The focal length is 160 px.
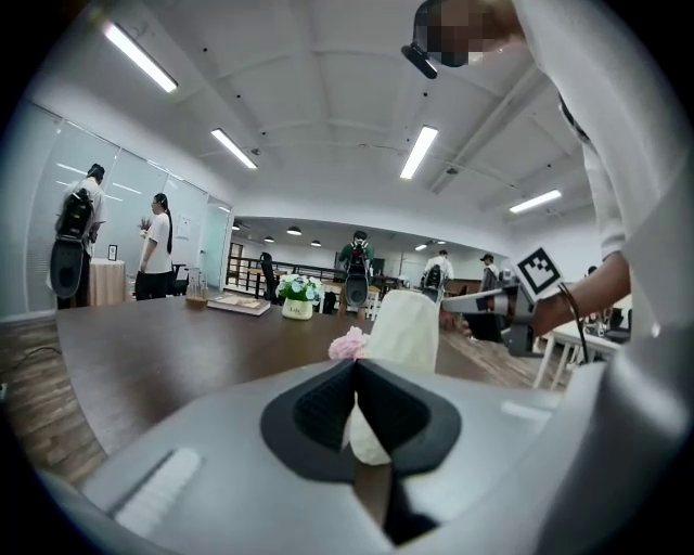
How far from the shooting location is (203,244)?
312.6 centimetres

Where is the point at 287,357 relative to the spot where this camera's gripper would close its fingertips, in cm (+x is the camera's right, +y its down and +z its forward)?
(-15.2, 13.4, 23.4)

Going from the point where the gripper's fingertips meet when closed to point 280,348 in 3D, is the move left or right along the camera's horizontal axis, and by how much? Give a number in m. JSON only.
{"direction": "left", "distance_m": 0.184}

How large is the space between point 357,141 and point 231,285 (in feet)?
16.223

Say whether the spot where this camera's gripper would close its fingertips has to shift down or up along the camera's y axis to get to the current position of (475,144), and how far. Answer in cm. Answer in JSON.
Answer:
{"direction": "up", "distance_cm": 230.3}

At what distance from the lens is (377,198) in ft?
12.069

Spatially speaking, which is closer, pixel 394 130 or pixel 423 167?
pixel 394 130

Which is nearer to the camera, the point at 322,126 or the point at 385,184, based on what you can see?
the point at 322,126

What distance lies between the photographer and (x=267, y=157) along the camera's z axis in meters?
3.221

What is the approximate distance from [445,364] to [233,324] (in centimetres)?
64.1

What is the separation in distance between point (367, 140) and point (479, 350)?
14.363 feet

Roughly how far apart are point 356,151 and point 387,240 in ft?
8.632

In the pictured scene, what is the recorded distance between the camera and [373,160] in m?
3.217

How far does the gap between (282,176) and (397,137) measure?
290.5cm

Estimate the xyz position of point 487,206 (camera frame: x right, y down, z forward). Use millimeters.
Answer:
(3760, -1927, 3491)

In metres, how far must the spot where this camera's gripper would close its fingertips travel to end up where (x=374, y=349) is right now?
0.034

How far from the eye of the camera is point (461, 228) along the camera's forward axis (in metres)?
3.687

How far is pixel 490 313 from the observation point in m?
0.216

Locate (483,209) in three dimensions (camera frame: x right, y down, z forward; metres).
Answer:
(3.714, -1.874, 3.633)

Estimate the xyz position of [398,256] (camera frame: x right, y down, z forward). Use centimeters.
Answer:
(148.4, -62.4, 485.6)

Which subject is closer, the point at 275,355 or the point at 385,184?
the point at 275,355

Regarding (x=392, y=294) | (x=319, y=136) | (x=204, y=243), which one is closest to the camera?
(x=392, y=294)

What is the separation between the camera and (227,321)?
458 mm

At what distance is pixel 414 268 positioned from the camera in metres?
4.884

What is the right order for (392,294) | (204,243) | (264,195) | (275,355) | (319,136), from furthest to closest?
1. (264,195)
2. (204,243)
3. (319,136)
4. (275,355)
5. (392,294)

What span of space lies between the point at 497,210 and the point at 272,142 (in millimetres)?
6194

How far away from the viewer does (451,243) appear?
3.830m
